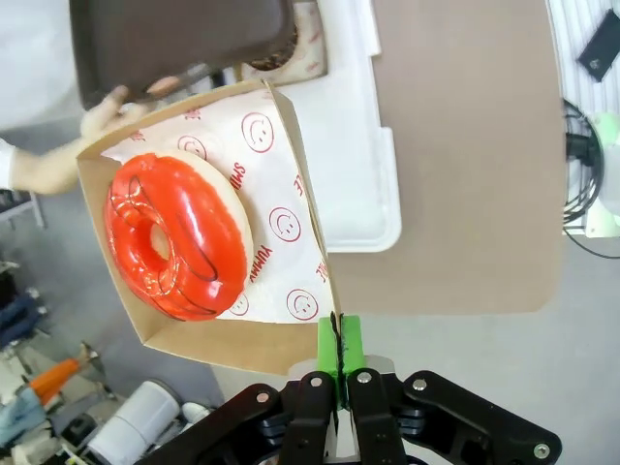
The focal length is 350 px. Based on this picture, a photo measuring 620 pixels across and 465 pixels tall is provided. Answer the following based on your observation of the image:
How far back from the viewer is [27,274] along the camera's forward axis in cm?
305.9

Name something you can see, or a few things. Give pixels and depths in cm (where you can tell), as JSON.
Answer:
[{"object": "box", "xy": [233, 343]}, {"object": "red donut", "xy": [175, 237], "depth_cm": 15.0}]

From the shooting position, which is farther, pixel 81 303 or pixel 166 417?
pixel 81 303

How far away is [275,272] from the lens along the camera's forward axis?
0.183 metres

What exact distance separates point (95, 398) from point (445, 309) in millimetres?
4223

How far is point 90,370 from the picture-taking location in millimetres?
3271

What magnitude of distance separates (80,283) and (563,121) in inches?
128.62

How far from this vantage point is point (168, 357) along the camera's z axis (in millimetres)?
2490

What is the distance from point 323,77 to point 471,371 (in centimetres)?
152.6

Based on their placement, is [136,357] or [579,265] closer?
[579,265]

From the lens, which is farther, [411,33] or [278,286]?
[411,33]

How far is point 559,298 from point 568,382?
536mm

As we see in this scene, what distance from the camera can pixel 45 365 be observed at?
13.288 feet

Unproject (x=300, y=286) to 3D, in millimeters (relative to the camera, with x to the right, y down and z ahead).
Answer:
(-4, 26, 181)

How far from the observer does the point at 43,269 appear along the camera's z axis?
2.827 meters

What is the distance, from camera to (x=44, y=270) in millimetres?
2829

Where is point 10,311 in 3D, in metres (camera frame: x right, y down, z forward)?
(-3.465, 0.862, 2.939)

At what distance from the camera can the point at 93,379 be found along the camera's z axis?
3.343m
